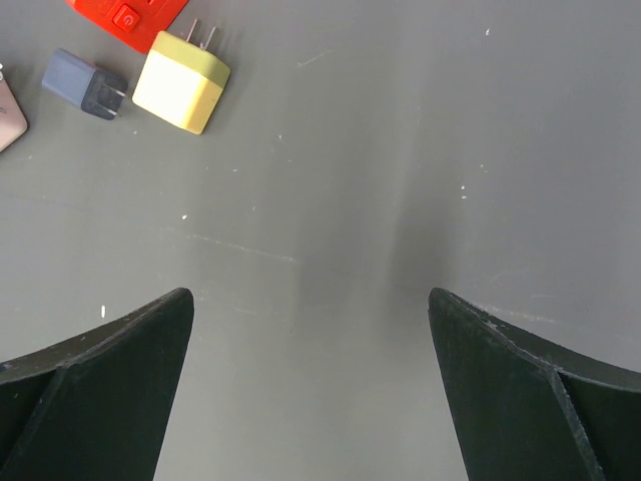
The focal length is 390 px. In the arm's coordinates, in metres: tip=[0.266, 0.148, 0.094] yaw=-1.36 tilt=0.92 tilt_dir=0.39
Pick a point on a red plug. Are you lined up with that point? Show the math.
Red plug: at (134, 20)
Going straight down, the gripper lands at: (345, 281)
Offset right in the picture ≈ -0.119 m
Offset up in the picture ≈ 0.152 m
Picture right, in the arm's axes = (cos(yaw), sin(yaw)) = (cos(-1.36), sin(-1.36)) = (0.209, -0.978)
Picture up, in the arm's axes = (-sin(yaw), cos(yaw)) = (0.978, 0.209)
Move = offset right × picture right + offset up × picture up = -0.119 × (0.209, -0.978) + 0.152 × (0.978, 0.209) = (0.124, 0.148) m
Goal = tip + move = (0.266, 0.148) + (0.124, 0.148) = (0.390, 0.296) m
Distance to move = √(0.124² + 0.148²) = 0.193 m
Lined up (within 0.02 m)? 0.193 ≥ 0.02, so no
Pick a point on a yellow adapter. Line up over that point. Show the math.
Yellow adapter: at (183, 79)
Going straight down, the gripper lands at: (345, 281)
Offset right in the picture ≈ -0.087 m
Offset up in the picture ≈ 0.114 m
Picture right, in the arm's axes = (cos(yaw), sin(yaw)) = (cos(-1.36), sin(-1.36)) = (0.209, -0.978)
Picture up, in the arm's axes = (-sin(yaw), cos(yaw)) = (0.978, 0.209)
Move = offset right × picture right + offset up × picture up = -0.087 × (0.209, -0.978) + 0.114 × (0.978, 0.209) = (0.093, 0.109) m
Goal = tip + move = (0.266, 0.148) + (0.093, 0.109) = (0.359, 0.257) m
Distance to move = √(0.093² + 0.109²) = 0.143 m
Lined up to begin with (within 0.02 m)? 0.143 ≥ 0.02, so no
